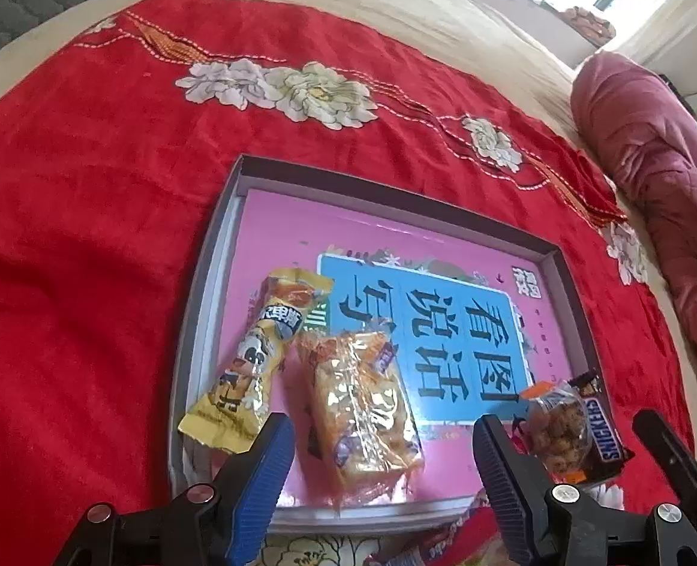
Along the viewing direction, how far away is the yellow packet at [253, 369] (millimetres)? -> About 163 mm from the camera.
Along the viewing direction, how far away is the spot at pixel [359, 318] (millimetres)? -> About 236 mm from the camera.
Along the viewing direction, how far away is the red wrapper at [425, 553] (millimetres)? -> About 139 mm from the camera.
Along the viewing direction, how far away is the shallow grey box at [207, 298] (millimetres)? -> About 202 mm from the camera.
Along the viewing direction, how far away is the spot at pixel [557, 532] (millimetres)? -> About 57 mm from the camera.
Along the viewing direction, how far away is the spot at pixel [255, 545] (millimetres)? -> About 70 mm from the camera.
